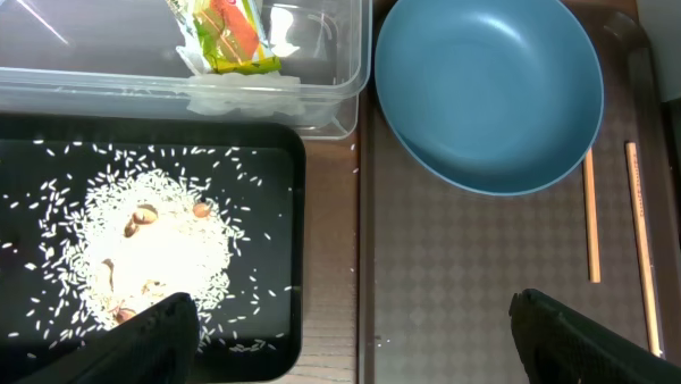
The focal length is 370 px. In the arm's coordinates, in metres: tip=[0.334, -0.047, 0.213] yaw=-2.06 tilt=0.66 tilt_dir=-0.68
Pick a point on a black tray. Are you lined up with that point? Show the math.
Black tray: pixel (27, 167)
Going straight down, the gripper lands at: (312, 269)
Offset right in the picture ≈ -0.229 m
Offset up in the picture ≈ 0.079 m
Picture right, in the arm's axes = (cos(yaw), sin(yaw)) = (cos(-2.06), sin(-2.06)) = (-0.470, -0.883)
Picture up, in the arm's axes = (-sin(yaw), cos(yaw)) = (0.883, -0.470)
Move = offset right * picture right + offset up * picture up = -0.229 * (-0.470, -0.883) + 0.079 * (0.883, -0.470) = (0.177, 0.165) m
New position = tip + move = (0.334, -0.047) + (0.177, 0.165) = (0.511, 0.118) m
Distance to move = sqrt(0.177^2 + 0.165^2) = 0.242 m
Lined up (within 0.02 m)? 0.242 >= 0.02, so no
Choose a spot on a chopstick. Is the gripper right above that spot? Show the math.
Chopstick: pixel (630, 147)
Going straight down, the gripper lands at: (312, 269)
Offset right in the picture ≈ 0.307 m
Offset up in the picture ≈ 0.117 m
Picture right, in the arm's axes = (cos(yaw), sin(yaw)) = (cos(-2.06), sin(-2.06)) = (-0.470, -0.883)
Picture up, in the arm's axes = (-sin(yaw), cos(yaw)) = (0.883, -0.470)
Move = offset right * picture right + offset up * picture up = 0.307 * (-0.470, -0.883) + 0.117 * (0.883, -0.470) = (-0.041, -0.326) m
New position = tip + move = (0.334, -0.047) + (-0.041, -0.326) = (0.293, -0.373) m
Distance to move = sqrt((-0.041)^2 + (-0.326)^2) = 0.329 m
Lined up (within 0.02 m)? 0.329 >= 0.02, so no
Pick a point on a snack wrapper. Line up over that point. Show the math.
Snack wrapper: pixel (211, 3)
Going straight down, the gripper lands at: (312, 269)
Offset right in the picture ≈ -0.078 m
Offset up in the picture ≈ 0.182 m
Picture right, in the arm's axes = (cos(yaw), sin(yaw)) = (cos(-2.06), sin(-2.06)) = (-0.470, -0.883)
Picture up, in the arm's axes = (-sin(yaw), cos(yaw)) = (0.883, -0.470)
Move = offset right * picture right + offset up * picture up = -0.078 * (-0.470, -0.883) + 0.182 * (0.883, -0.470) = (0.197, -0.017) m
New position = tip + move = (0.334, -0.047) + (0.197, -0.017) = (0.531, -0.064) m
Distance to move = sqrt(0.197^2 + (-0.017)^2) = 0.198 m
Already lined up (within 0.02 m)? 0.198 >= 0.02, so no
